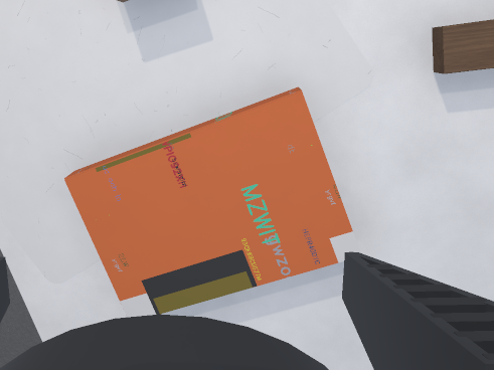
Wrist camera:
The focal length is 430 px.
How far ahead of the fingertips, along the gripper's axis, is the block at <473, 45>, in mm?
Estimated 188 mm.

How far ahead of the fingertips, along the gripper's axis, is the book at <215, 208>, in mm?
Estimated 211 mm.

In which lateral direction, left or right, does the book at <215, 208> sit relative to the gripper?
Should be right.

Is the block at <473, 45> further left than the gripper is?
no

